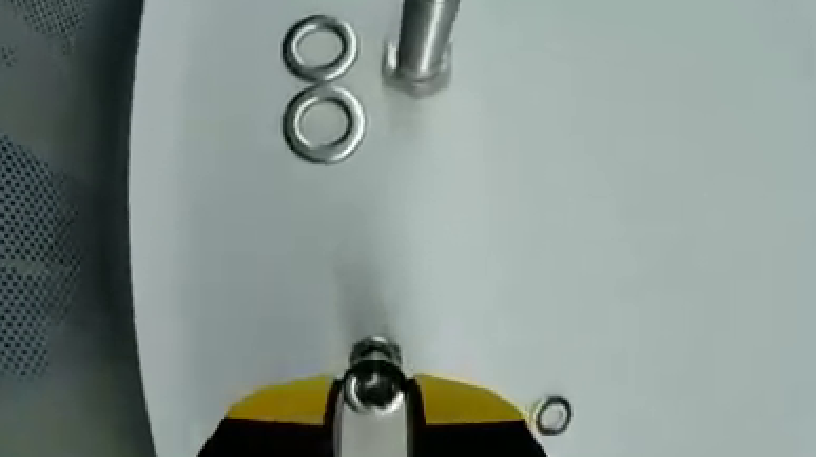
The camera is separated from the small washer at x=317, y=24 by 20.8 centimeters.
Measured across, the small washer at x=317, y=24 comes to 3.5 centimeters.
